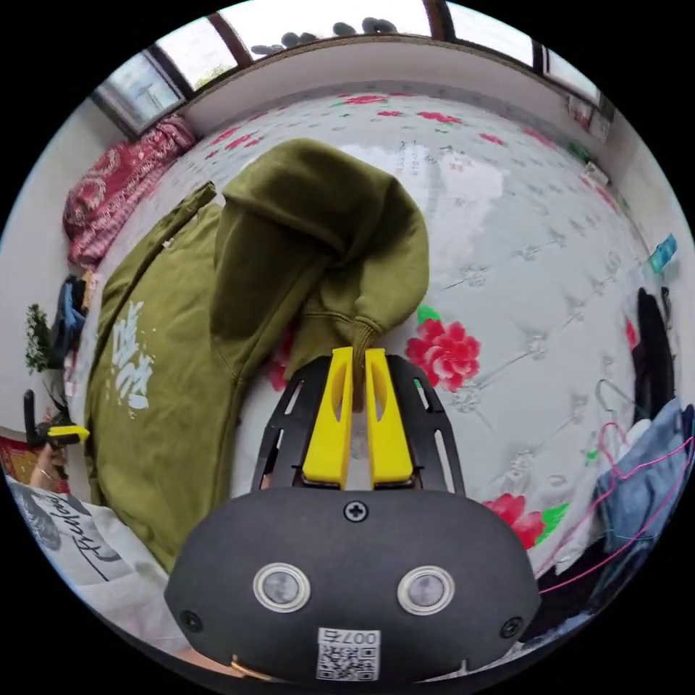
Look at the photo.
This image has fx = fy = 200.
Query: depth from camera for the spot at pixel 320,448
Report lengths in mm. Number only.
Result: 67
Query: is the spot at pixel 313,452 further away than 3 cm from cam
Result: yes
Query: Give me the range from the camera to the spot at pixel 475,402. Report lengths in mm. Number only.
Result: 143
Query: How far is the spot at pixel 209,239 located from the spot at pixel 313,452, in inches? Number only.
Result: 12.4
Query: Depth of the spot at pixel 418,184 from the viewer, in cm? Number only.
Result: 20.0
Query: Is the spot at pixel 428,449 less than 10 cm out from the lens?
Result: yes
